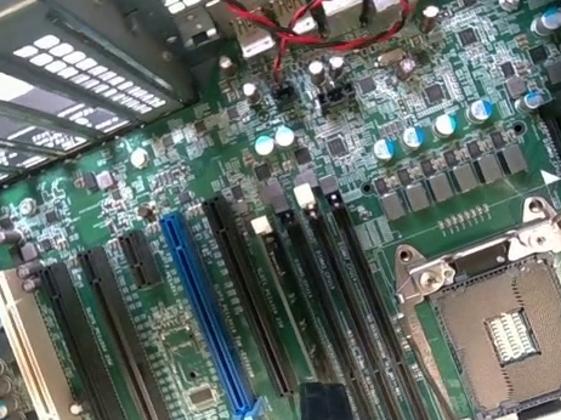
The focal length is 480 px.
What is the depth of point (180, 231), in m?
0.204
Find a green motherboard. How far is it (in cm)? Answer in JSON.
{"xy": [384, 149], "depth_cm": 19.5}
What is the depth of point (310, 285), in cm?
20.5
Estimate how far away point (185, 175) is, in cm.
21.4
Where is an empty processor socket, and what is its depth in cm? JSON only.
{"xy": [509, 340], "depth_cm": 19.9}
